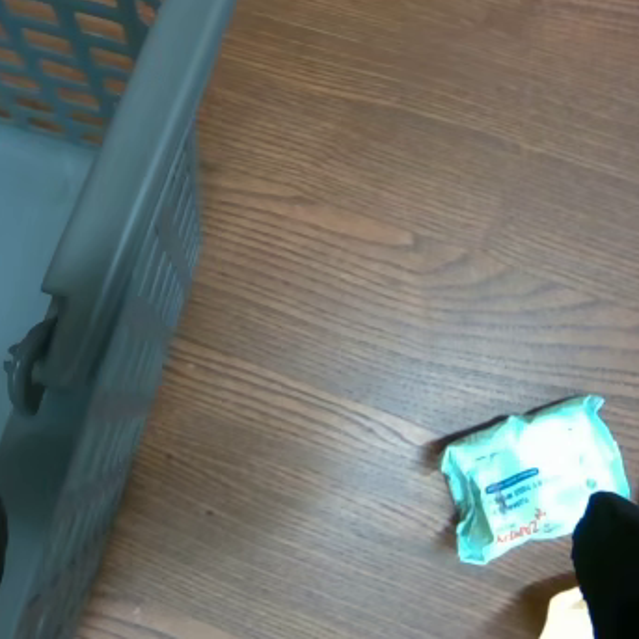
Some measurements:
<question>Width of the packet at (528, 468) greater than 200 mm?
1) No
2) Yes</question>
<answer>1</answer>
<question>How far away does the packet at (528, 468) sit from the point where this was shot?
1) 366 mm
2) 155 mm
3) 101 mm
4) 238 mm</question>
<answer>1</answer>
